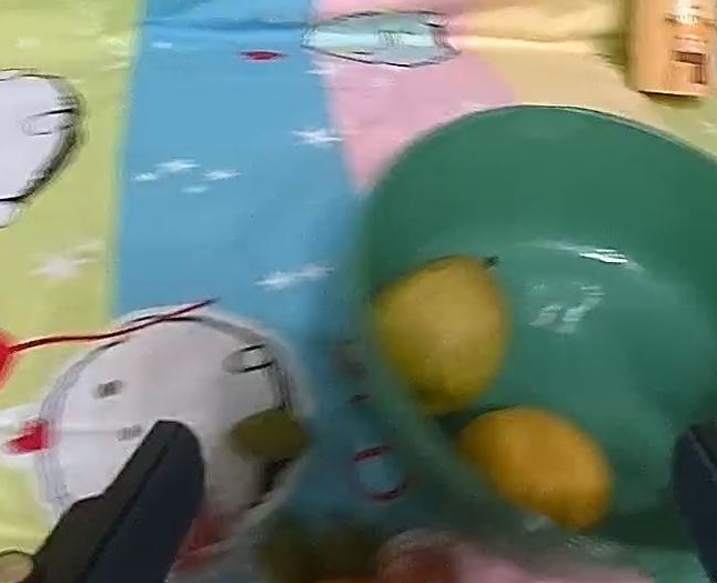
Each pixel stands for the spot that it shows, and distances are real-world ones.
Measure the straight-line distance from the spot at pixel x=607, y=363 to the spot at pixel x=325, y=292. ~13.3 cm
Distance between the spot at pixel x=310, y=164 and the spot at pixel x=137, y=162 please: ~9.1 cm
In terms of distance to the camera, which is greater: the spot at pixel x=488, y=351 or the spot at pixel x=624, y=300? The spot at pixel x=624, y=300
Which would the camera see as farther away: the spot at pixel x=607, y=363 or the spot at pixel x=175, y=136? The spot at pixel x=175, y=136
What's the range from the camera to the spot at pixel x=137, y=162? ~33.5 cm
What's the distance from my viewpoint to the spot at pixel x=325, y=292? ~30.2 cm
